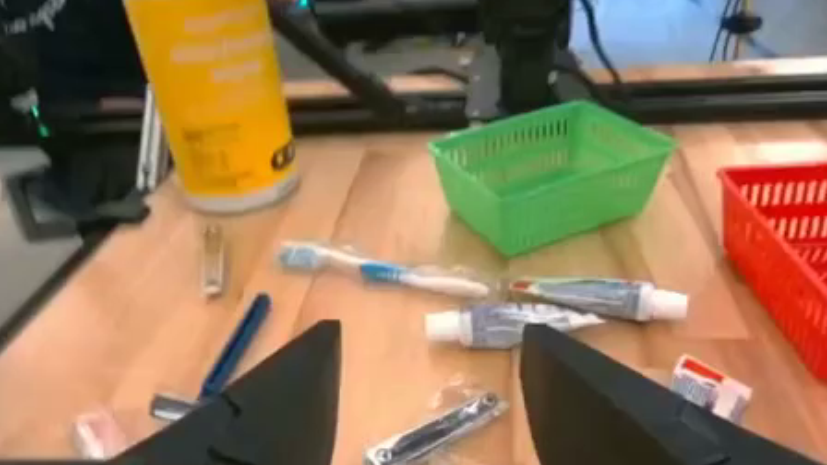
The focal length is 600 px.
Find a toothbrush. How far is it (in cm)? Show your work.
Position in the image: (303, 255)
Edges: (281, 252), (487, 287)
Size in the image = √((487 - 281)² + (287 - 252)²) = 209 px
Real size ≈ 15.3 cm
Distance from the camera = focal length × real size / size in the image = 600 × 15.3 / 209 = 43.9 cm
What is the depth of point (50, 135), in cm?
69.4
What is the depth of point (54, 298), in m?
0.44
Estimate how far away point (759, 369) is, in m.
0.32
